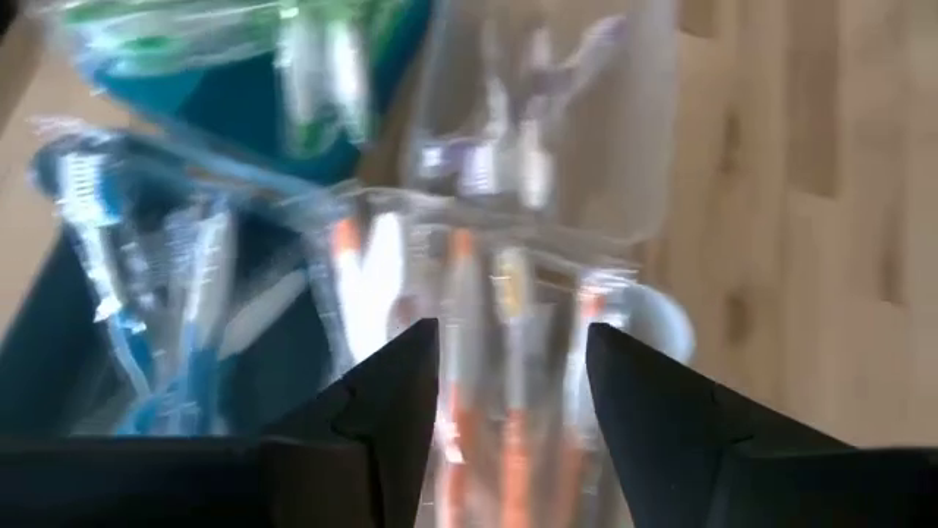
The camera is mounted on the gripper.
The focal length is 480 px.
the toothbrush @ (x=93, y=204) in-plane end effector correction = left by 16.3 centimetres, up by 1.5 centimetres
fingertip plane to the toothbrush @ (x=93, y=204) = 8.8 centimetres
